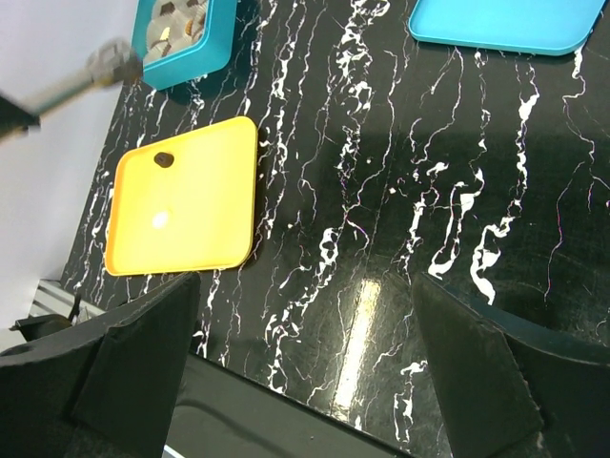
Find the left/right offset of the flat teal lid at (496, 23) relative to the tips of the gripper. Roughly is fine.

right by 21 cm

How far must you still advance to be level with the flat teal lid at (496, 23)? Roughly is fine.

35 cm

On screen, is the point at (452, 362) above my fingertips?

no

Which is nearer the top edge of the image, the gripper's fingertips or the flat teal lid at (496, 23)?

the flat teal lid at (496, 23)

